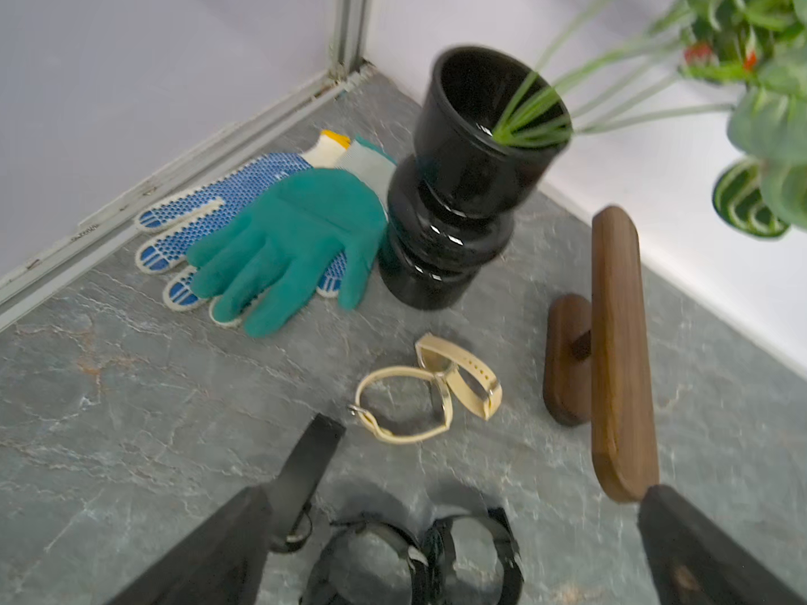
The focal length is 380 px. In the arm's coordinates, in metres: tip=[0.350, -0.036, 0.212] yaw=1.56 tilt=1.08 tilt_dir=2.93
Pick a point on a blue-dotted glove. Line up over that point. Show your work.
Blue-dotted glove: at (216, 198)
Where the gripper would land: (341, 537)
Gap right in the image ≈ -0.141 m
Gap up in the image ≈ 0.232 m
Image right, in the arm's axes = (cos(yaw), sin(yaw)) = (cos(1.56), sin(1.56)) = (0.011, 1.000)
Image up, in the arm's axes = (-sin(yaw), cos(yaw)) = (-1.000, 0.011)
Move = gap right × image right + gap up × image up = -0.141 × (0.011, 1.000) + 0.232 × (-1.000, 0.011) = (-0.234, -0.138) m
Goal = tip + move = (0.350, -0.036) + (-0.234, -0.138) = (0.116, -0.174) m
Distance to move = √((-0.234)² + (-0.138)²) = 0.272 m
Lined up before moving (within 0.02 m)? 0.272 ≥ 0.02, so no
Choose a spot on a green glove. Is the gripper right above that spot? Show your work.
Green glove: at (288, 247)
Where the gripper would land: (341, 537)
Gap right in the image ≈ -0.074 m
Gap up in the image ≈ 0.192 m
Image right, in the arm's axes = (cos(yaw), sin(yaw)) = (cos(1.56), sin(1.56)) = (0.011, 1.000)
Image up, in the arm's axes = (-sin(yaw), cos(yaw)) = (-1.000, 0.011)
Move = gap right × image right + gap up × image up = -0.074 × (0.011, 1.000) + 0.192 × (-1.000, 0.011) = (-0.193, -0.072) m
Goal = tip + move = (0.350, -0.036) + (-0.193, -0.072) = (0.157, -0.108) m
Distance to move = √((-0.193)² + (-0.072)²) = 0.206 m
Lined up (within 0.02 m)? 0.206 ≥ 0.02, so no
